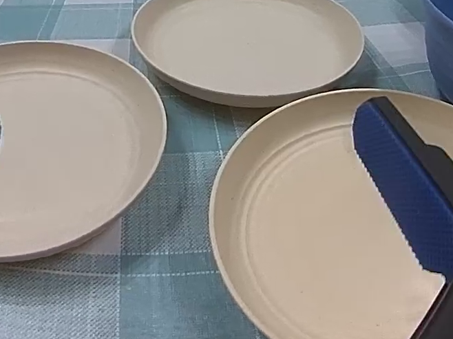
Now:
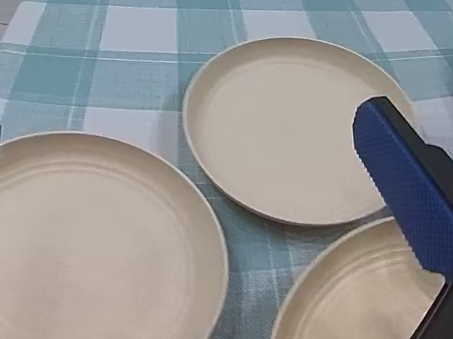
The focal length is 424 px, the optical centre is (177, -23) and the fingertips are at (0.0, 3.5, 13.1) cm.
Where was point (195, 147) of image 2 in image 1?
[145, 52]
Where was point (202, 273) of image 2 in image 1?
[145, 147]
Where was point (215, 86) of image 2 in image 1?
[166, 13]
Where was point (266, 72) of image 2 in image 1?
[215, 7]
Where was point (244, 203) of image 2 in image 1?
[189, 91]
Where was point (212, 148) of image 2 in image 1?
[161, 58]
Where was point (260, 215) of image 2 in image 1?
[206, 99]
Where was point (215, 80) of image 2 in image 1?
[166, 9]
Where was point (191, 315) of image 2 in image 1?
[133, 180]
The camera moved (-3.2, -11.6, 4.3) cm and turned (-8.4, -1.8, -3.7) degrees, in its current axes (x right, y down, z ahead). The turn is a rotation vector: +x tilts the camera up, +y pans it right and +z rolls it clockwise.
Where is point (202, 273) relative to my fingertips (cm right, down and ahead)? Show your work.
Match in image 1: (145, 147)
Lens distortion: too large to triangulate
Depth ≈ 21.1 cm
Right of the camera ≈ 1.5 cm
Down from the camera ≈ 18.0 cm
Offset = (right, down, depth) - fingertips = (1.5, 18.0, 21.1) - (0.0, 3.5, 13.1) = (1.5, 14.5, 8.0) cm
Between the fingers? no
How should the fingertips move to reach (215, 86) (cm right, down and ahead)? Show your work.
Match in image 1: (166, 13)
Lens distortion: small
With the camera's turn undone = (166, 13) rotated by (8.4, 1.8, 3.7) degrees = (179, -50)
Parallax in y = -50 - 86 = -136 px
Pixels from centre = -50 - (-23) = -27 px
Depth = (focal length × move down - pixels from centre × move ahead) / parallax = (424 × (-11.6) - (-27) × 4.3) / (-136) = (-4918.4 - (-116.1)) / (-136) = -4802.3 / (-136) = 35.3 cm
Right of the camera ≈ 3.2 cm
Down from the camera ≈ 9.3 cm
Offset = (right, down, depth) - fingertips = (3.2, 9.3, 35.3) - (0.0, 3.5, 13.1) = (3.2, 5.8, 22.2) cm
Between the fingers? no
